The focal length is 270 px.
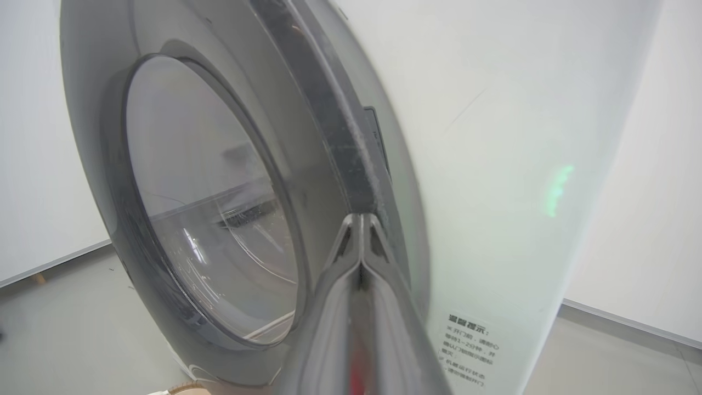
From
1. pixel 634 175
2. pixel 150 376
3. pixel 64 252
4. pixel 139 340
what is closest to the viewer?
pixel 634 175

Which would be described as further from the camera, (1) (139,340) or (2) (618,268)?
(1) (139,340)

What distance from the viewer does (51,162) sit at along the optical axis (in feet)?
2.338

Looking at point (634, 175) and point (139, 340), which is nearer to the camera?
point (634, 175)

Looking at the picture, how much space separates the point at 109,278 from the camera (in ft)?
2.831

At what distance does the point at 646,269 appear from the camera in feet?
1.753

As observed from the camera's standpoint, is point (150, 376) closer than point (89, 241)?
Yes

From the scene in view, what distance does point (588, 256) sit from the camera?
0.593 m

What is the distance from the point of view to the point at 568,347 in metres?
0.593

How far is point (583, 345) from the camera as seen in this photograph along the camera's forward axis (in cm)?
59.4

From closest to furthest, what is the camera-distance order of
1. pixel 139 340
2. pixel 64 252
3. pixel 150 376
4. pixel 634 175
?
1. pixel 634 175
2. pixel 150 376
3. pixel 139 340
4. pixel 64 252

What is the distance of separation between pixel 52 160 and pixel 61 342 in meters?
0.490

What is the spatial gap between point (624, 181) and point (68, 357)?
126.0 cm

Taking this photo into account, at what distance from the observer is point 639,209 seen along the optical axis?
505mm

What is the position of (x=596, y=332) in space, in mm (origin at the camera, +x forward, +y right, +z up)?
(625, 597, -274)

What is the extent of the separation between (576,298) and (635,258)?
0.161m

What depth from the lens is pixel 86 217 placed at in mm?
826

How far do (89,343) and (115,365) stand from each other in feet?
0.415

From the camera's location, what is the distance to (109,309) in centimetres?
73.7

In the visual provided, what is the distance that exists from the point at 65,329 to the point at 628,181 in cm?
134.6

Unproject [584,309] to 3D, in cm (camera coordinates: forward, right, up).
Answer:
(68.6, 61.9, -23.7)

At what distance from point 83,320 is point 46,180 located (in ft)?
1.331

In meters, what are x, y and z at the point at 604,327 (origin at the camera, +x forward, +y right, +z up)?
(0.636, 0.628, -0.267)
